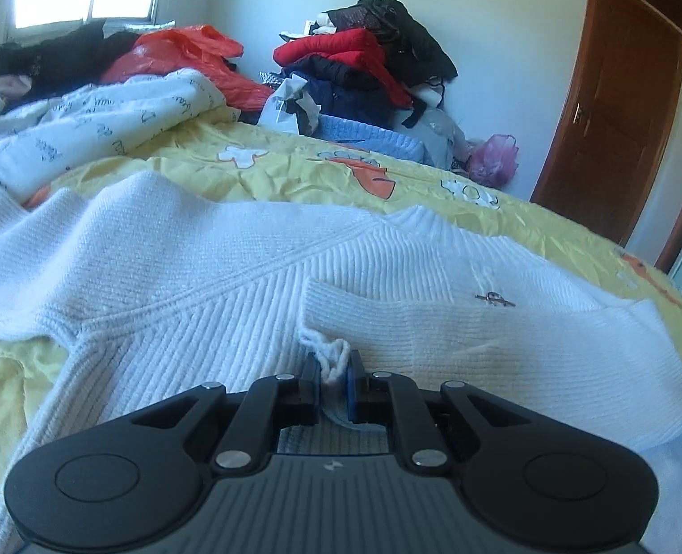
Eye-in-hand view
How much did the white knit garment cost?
Can't tell from the photo.

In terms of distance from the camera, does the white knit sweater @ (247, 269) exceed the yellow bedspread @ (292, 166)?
no

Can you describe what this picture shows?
A black gripper is pinching a white knit garment laid on a bed, with piles of clothes and a wooden door in the background.

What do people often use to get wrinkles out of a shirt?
An iron.

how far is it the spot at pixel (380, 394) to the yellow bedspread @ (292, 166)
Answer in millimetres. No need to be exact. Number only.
311

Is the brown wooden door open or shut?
It looks shut.

